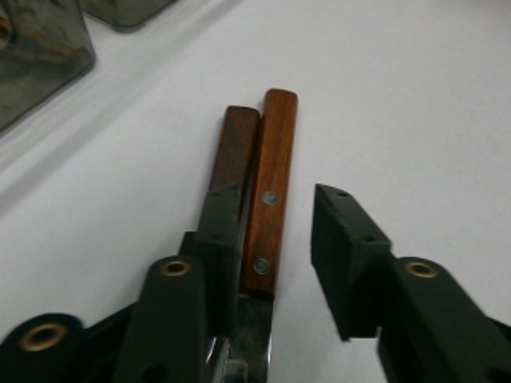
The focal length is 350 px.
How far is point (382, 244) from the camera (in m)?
0.072
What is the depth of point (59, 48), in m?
0.153
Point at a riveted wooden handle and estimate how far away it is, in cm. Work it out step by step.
Pixel: (267, 193)
Endpoints: (252, 191), (286, 195)
Size in the image = sqrt((286 - 252)**2 + (195 - 191)**2) = 34 px
Actual size ~ 1.3 cm
Depth = focal length * actual size / size in the image = 350 * 1.3 / 34 = 13.4 cm
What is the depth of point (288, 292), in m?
0.125
